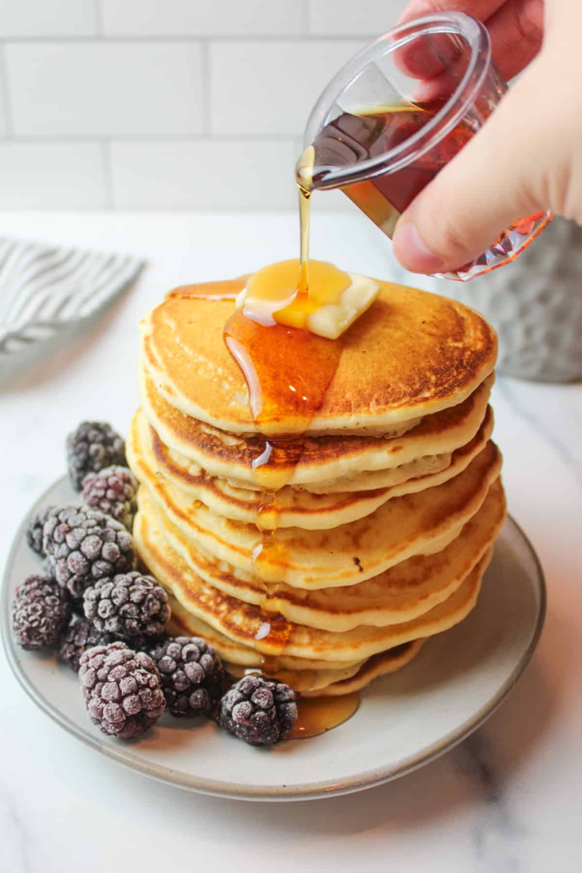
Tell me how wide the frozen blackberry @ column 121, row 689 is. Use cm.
Somewhere near 2.0 centimetres.
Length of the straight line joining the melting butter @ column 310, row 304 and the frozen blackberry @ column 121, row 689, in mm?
Close to 118 millimetres.
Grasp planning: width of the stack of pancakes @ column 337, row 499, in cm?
Just about 10.5 centimetres.
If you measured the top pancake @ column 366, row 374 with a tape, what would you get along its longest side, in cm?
around 9.6 centimetres
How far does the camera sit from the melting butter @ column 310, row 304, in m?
Approximately 0.381 metres.
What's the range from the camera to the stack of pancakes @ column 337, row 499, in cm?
Close to 36.4 centimetres.
